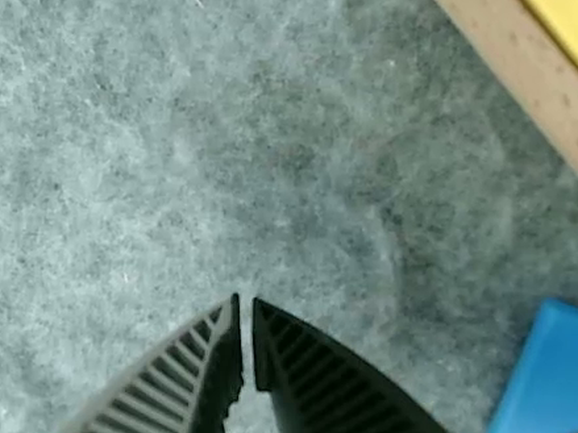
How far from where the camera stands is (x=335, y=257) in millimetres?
141

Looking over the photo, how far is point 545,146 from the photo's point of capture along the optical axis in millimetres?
126

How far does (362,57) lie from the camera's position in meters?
0.133

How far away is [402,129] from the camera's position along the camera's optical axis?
0.436 feet

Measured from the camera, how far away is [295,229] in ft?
0.465

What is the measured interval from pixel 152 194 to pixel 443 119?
7.2 centimetres

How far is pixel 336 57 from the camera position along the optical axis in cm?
13.4

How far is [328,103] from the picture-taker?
0.136 metres

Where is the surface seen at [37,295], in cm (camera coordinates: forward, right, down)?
(16.0, -6.7, 2.1)

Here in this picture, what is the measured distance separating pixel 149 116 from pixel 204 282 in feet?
0.140

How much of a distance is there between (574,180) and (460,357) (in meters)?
0.046

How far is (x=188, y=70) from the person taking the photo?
14.2 cm

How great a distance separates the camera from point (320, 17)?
0.134 m

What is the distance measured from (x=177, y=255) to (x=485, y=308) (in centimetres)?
7.5

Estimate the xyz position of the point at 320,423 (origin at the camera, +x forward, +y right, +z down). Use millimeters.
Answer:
(90, 5, 31)

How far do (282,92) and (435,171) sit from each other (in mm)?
39

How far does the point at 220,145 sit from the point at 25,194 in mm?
54

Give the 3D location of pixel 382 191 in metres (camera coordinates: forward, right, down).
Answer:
(0.136, 0.021, -0.006)

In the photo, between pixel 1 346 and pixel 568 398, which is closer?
pixel 568 398
